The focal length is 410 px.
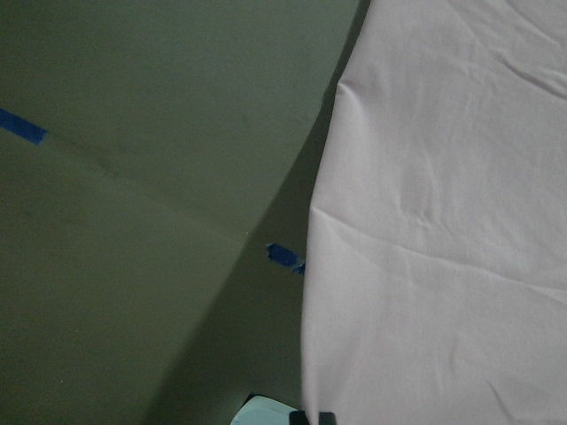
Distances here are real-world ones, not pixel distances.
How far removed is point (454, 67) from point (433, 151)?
0.166 ft

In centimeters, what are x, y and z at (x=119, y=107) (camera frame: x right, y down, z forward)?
(-9.6, -6.3, 24.0)

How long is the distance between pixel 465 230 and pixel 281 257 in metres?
0.111

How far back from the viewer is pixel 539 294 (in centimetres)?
25.0

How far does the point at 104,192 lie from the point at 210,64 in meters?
0.098

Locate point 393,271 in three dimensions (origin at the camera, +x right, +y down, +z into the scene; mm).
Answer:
(65, 33, 244)

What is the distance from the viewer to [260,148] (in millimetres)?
243

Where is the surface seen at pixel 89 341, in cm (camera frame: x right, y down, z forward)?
(-11.7, 7.7, 24.9)

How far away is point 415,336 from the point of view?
244 millimetres

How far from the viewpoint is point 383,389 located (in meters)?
0.237

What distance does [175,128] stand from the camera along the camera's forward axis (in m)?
0.242

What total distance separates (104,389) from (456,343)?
8.46 inches

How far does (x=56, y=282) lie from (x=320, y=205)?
164mm

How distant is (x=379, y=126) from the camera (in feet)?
0.799

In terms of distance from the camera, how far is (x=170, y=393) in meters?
0.252

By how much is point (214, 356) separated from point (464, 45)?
237 mm

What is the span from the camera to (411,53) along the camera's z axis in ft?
0.791

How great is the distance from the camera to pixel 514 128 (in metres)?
0.243
